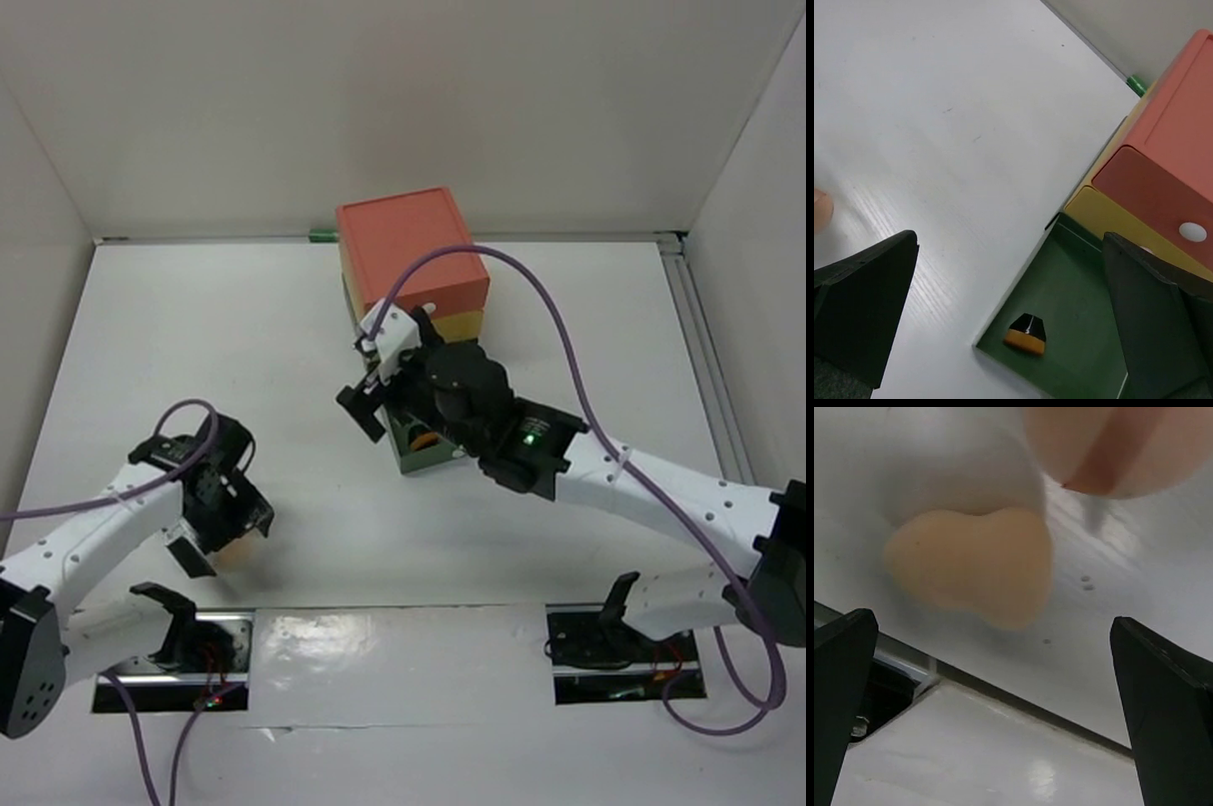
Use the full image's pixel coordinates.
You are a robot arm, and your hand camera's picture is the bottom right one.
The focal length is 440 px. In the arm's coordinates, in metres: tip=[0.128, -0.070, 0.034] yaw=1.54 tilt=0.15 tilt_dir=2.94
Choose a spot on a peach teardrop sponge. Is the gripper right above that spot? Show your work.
Peach teardrop sponge: at (969, 568)
Spot straight below the gripper: (991, 567)
Gap right in the image ~ -0.006 m
Gap up in the image ~ 0.025 m
Image right, in the arm's axes = (cos(yaw), sin(yaw)) = (cos(1.54), sin(1.54)) = (0.031, 1.000)
Image up, in the arm's axes = (-sin(yaw), cos(yaw)) = (-1.000, 0.031)
Move = gap right * image right + gap up * image up = -0.006 * (0.031, 1.000) + 0.025 * (-1.000, 0.031) = (-0.025, -0.005) m
Target = tip + move = (0.128, -0.070) + (-0.025, -0.005) = (0.103, -0.075) m
Distance to move = sqrt((-0.025)**2 + (-0.005)**2) = 0.025 m
Lined up (within 0.02 m)? 0.025 >= 0.02, so no
